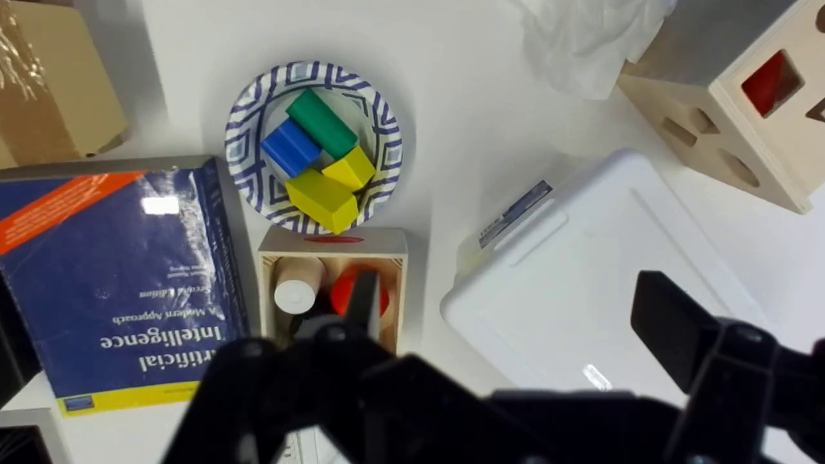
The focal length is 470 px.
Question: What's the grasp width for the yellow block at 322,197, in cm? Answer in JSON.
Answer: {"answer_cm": 3.8}

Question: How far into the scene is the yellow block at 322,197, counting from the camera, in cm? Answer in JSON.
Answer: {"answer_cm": 40.4}

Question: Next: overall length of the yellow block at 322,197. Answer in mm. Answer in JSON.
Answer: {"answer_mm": 63}

